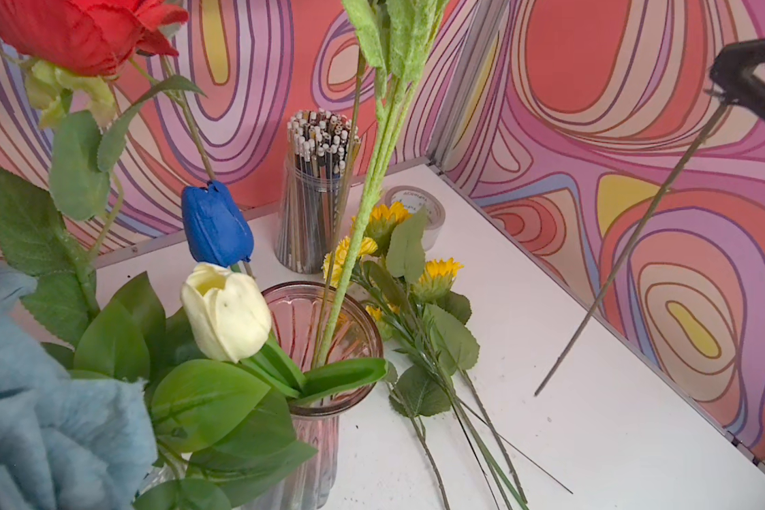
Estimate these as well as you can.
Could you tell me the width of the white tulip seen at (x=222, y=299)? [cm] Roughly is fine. roughly 3 centimetres
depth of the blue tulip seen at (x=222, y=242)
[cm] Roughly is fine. Close to 23 centimetres.
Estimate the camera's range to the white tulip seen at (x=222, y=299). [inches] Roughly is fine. 7 inches or so.
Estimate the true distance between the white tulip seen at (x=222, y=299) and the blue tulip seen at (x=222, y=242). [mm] Looks like 58 millimetres.
